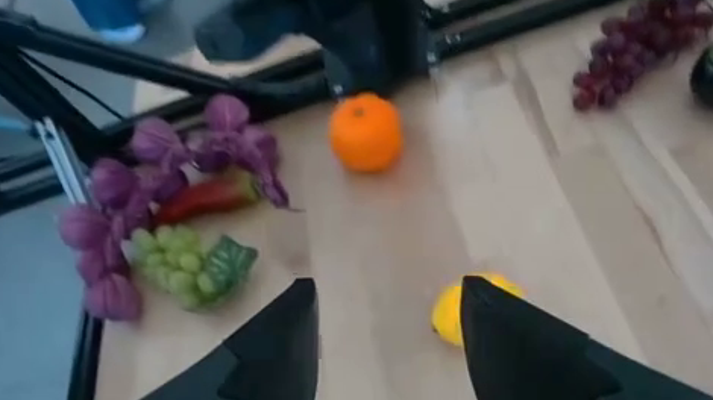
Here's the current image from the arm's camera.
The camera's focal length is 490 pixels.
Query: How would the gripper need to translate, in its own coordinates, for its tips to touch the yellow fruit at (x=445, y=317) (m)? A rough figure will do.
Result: 0.06 right, 0.14 down and 0.22 forward
